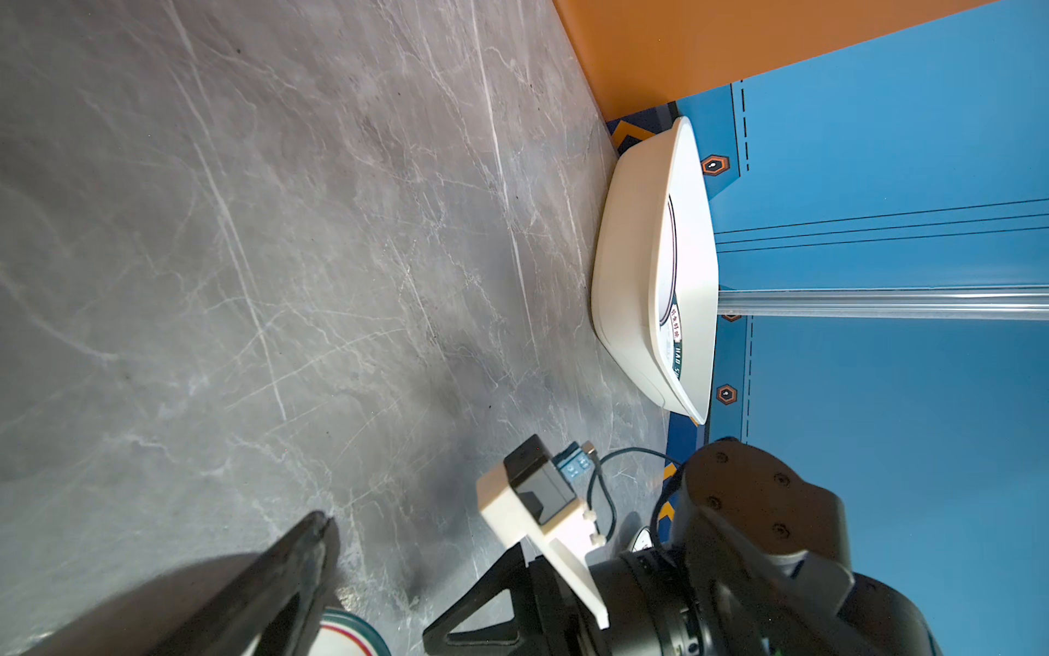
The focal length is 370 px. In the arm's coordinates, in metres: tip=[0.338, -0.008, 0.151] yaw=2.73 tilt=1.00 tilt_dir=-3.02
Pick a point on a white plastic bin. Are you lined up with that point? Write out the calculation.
White plastic bin: pixel (630, 272)
Where the gripper would land if lowered vertically: (272, 432)
Offset right in the picture ≈ 0.339 m
Offset up in the picture ≈ 0.095 m
Picture right, in the arm's axes = (cos(yaw), sin(yaw)) = (cos(2.73), sin(2.73)) = (-0.916, 0.400)
Picture up, in the arm's axes = (-sin(yaw), cos(yaw)) = (-0.400, -0.916)
Move = offset right * picture right + offset up * picture up = 0.339 * (-0.916, 0.400) + 0.095 * (-0.400, -0.916) = (-0.349, 0.049) m
New position = tip + move = (0.338, -0.008) + (-0.349, 0.049) = (-0.011, 0.041) m
Length of the move = sqrt((-0.349)^2 + 0.049^2) = 0.352 m
Lined up (within 0.02 m)? 0.352 >= 0.02, so no
